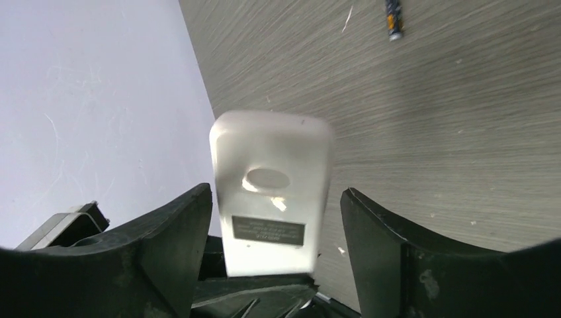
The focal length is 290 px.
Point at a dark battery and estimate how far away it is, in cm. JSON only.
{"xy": [394, 32], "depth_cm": 23.3}
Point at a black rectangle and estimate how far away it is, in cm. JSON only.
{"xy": [260, 230], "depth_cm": 14.8}
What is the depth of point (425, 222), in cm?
27.5
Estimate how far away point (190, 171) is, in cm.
69.8
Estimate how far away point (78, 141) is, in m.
0.583
